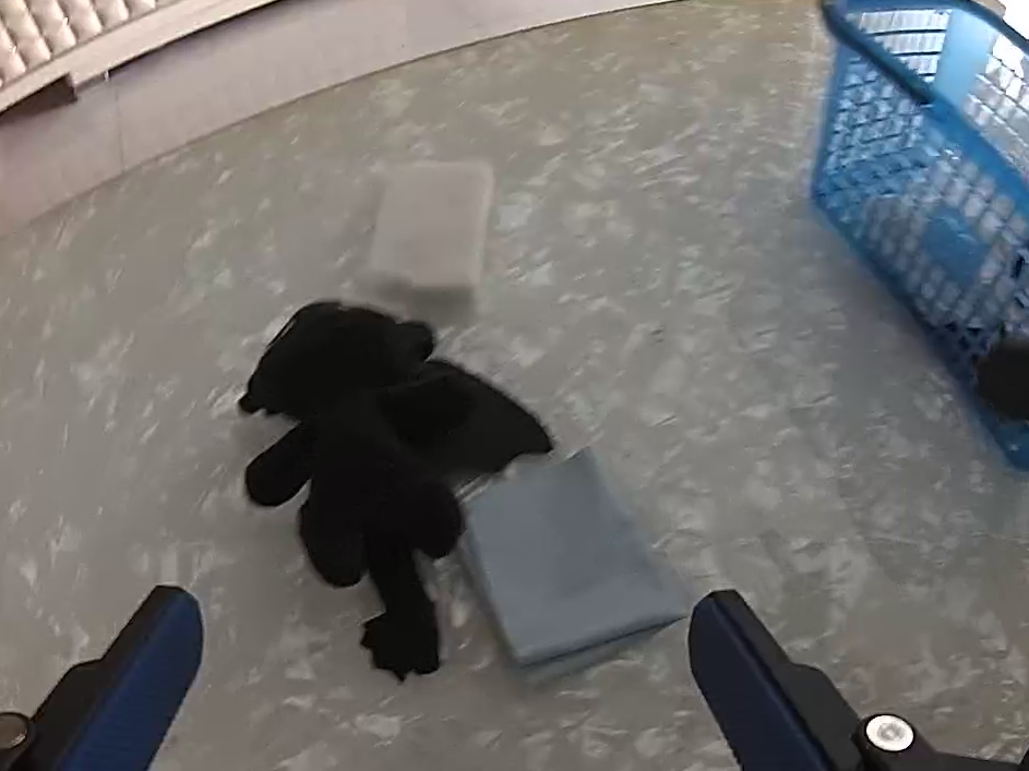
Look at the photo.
how wide would u say the blue cloth near (565, 561) is
Measure in mm. Just the number. -> 70
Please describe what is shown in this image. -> A black plush toy with a wing and a tail lies on a mottled floor near a blue-grey rectangular item and a pale rectangular item, with part of a blue lattice basket at the right and two gripper fingers at the lower edge.
From where this photo was taken, how far away is the basket near (962, 202) (mm)? Just the number. -> 214
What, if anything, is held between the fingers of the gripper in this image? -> Nothing is held.
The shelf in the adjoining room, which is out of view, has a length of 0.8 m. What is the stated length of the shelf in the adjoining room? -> 0.8 m
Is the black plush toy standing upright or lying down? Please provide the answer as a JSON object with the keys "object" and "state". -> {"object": "black plush toy", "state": "lying down"}
